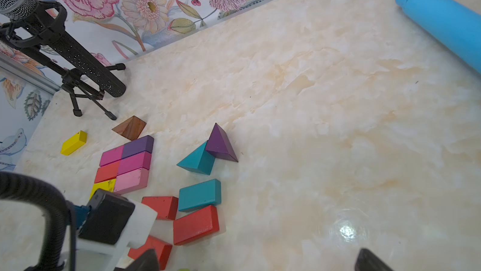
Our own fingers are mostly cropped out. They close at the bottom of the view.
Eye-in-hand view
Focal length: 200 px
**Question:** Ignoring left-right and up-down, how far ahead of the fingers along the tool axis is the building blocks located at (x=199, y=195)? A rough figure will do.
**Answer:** 16 cm

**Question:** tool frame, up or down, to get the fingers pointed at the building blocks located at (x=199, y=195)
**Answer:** Down

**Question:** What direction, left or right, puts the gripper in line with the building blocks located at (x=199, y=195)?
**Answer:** Left

